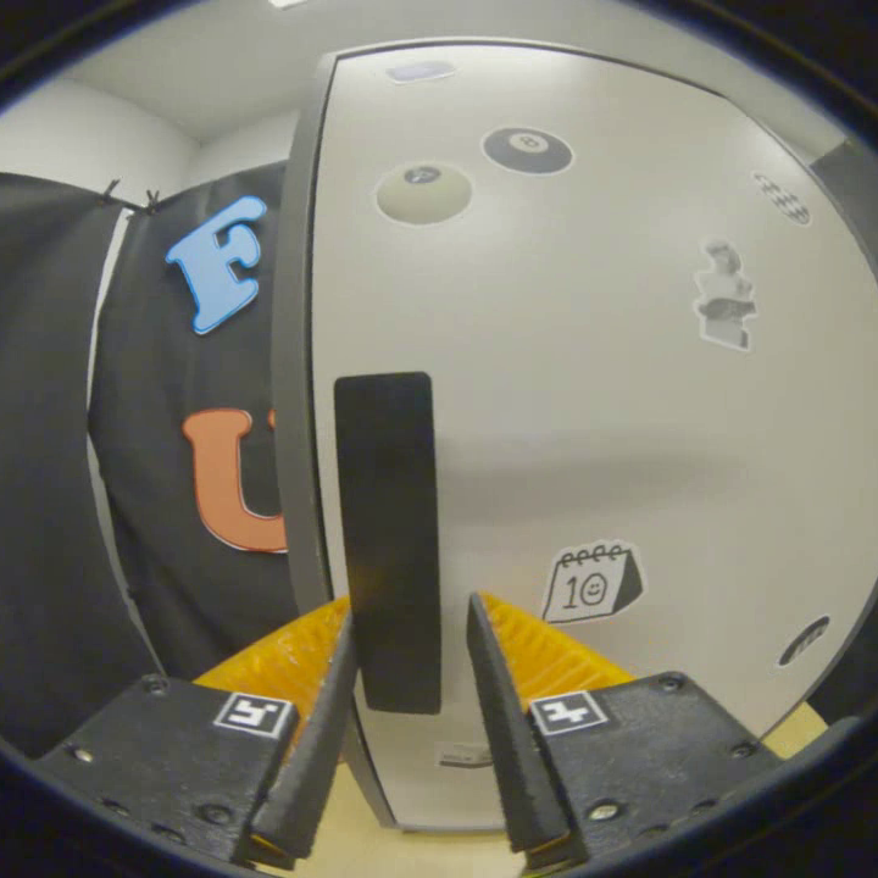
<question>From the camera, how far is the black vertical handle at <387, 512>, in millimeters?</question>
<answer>118 millimeters</answer>
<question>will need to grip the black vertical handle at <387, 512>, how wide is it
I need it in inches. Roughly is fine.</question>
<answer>1 inch</answer>
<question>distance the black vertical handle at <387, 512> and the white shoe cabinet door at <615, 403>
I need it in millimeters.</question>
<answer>95 millimeters</answer>
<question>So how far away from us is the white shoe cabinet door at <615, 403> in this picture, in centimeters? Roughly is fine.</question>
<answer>13 centimeters</answer>
